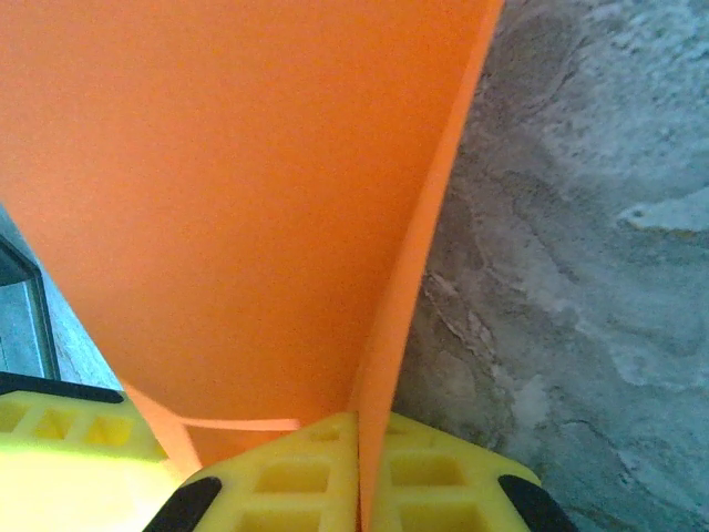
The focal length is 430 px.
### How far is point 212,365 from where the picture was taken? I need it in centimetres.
9.9 cm.

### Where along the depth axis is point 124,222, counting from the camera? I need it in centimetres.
9.1 cm.

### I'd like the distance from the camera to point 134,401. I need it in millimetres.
105 mm.

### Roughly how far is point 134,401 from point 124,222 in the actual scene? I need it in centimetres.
4.5 cm.

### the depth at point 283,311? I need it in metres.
0.090 m.

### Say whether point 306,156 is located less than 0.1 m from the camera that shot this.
Yes.

